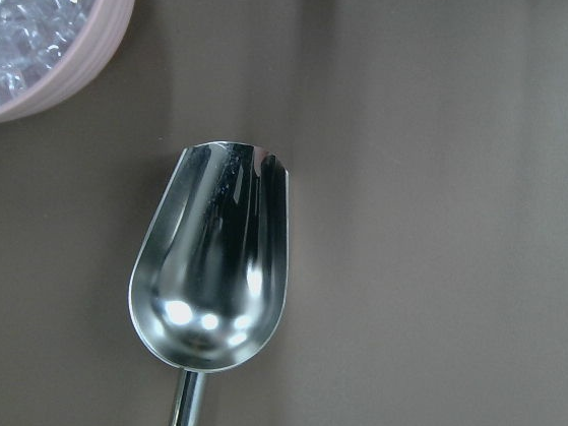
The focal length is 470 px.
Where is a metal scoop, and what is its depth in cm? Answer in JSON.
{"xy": [209, 276], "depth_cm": 29.7}
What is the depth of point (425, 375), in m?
0.331
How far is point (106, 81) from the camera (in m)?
0.319
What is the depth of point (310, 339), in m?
0.332
